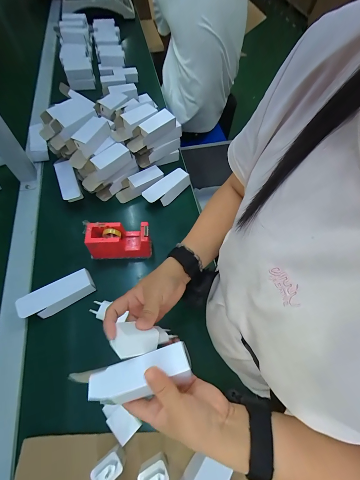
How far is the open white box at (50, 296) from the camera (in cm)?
44.5
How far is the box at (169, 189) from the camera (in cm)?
59.9
